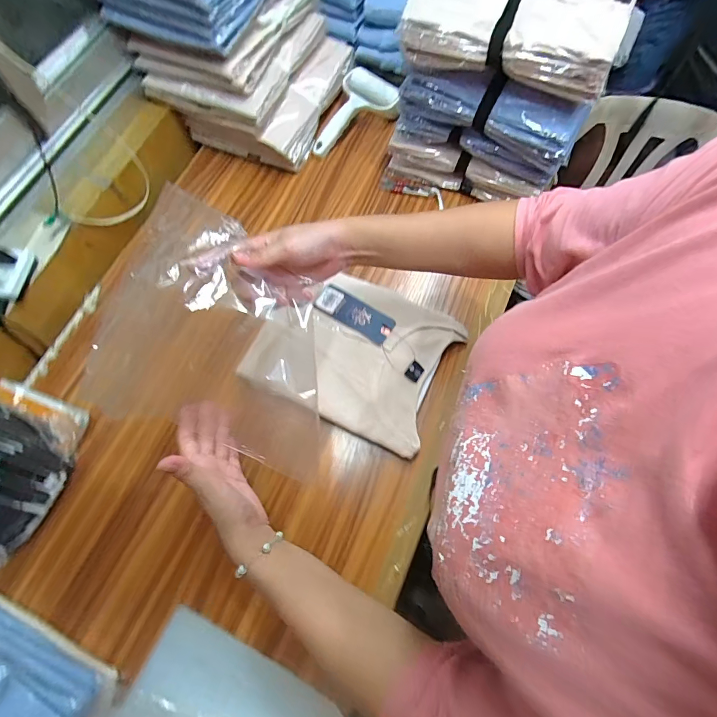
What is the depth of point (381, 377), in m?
0.535
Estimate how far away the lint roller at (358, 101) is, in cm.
69.7
